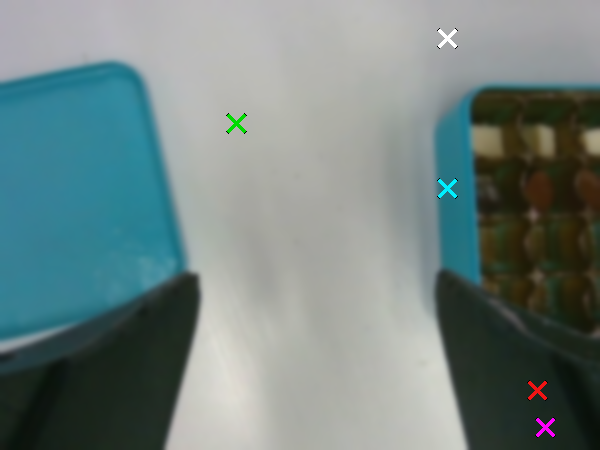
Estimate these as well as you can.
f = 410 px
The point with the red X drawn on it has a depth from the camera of 7.5 centimetres.
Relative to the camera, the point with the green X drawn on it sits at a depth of 32.5 centimetres.
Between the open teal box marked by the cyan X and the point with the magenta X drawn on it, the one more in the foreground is the point with the magenta X drawn on it.
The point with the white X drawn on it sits 33.5 centimetres from the camera.
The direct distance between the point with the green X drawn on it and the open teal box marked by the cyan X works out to 17.3 centimetres.
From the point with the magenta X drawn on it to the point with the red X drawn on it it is 0.6 centimetres.
